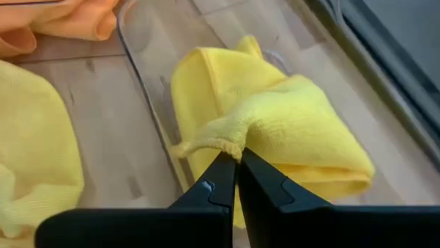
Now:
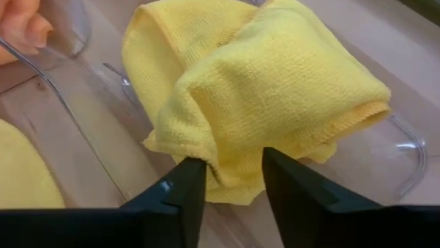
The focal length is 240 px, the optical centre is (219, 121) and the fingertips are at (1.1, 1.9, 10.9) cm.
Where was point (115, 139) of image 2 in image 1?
[145, 135]
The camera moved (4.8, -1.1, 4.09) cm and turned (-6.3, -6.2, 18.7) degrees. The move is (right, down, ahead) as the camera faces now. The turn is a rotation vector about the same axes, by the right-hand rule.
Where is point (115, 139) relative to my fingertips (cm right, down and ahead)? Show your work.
Same point in image 1: (145, 135)
Lens distortion: small
With the camera's turn undone = (145, 135) rotated by (6.3, 6.2, -18.7) degrees = (176, 127)
Shift in x = 176 - 115 = 61 px
Pixels from centre = 176 - 219 = -43 px
Depth = (focal length × move right - pixels from centre × move ahead) / shift = (240 × 4.8 - (-43) × 4.09) / 61 = (1152 - (-175.87)) / 61 = 1327.87 / 61 = 21.8 cm
Right of the camera = (x - centre x) × depth / focal length = (115 - 219) × 21.8 / 240 = -9.4 cm
Down from the camera = (y - centre y) × depth / focal length = (139 - 121) × 21.8 / 240 = 1.6 cm
From the fingertips = (right, down, depth) - fingertips = (-9.4, 1.6, 21.8) - (1.1, 1.9, 10.9) = (-10.5, -0.3, 10.9) cm
Would closing now pinch that exact spot? no
